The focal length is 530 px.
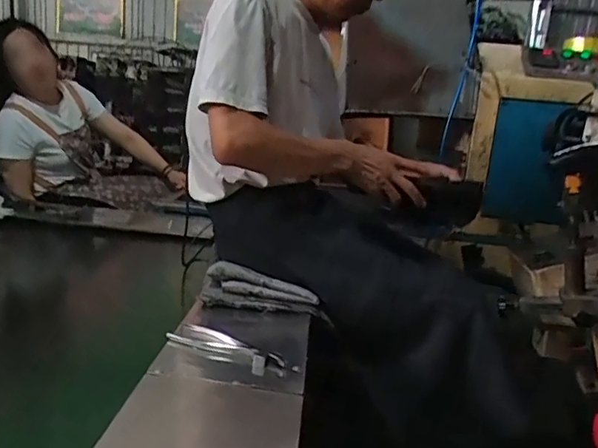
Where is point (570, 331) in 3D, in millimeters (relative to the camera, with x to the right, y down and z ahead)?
(608, 242, 1219)

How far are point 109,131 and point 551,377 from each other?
5.476 feet

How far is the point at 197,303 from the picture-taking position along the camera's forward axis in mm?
996

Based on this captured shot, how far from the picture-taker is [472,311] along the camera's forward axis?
1.041 metres

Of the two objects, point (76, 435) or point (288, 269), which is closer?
point (288, 269)

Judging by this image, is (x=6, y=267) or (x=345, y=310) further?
(x=6, y=267)

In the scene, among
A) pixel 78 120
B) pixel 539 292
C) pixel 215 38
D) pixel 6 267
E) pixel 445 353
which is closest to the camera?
pixel 215 38

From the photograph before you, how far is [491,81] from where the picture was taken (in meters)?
1.710

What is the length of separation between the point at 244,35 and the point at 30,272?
1.465 metres

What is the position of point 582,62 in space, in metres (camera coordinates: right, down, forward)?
(1.073, -0.614, 2.064)

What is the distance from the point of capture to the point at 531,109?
1716 millimetres

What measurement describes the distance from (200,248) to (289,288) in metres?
0.595

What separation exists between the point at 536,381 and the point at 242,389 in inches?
25.52

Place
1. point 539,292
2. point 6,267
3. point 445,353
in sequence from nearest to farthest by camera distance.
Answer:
point 445,353 → point 539,292 → point 6,267

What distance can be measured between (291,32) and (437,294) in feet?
1.890

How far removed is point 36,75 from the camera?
1.863 meters

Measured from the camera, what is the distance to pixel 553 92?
181.0 centimetres

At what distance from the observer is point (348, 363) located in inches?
41.98

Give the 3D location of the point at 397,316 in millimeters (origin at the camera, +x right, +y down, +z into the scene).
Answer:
(187, 177, 1025)

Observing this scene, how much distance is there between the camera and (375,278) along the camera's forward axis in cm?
101.2

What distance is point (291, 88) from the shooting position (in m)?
1.034

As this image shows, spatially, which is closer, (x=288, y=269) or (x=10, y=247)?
(x=288, y=269)

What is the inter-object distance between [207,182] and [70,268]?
117.6cm
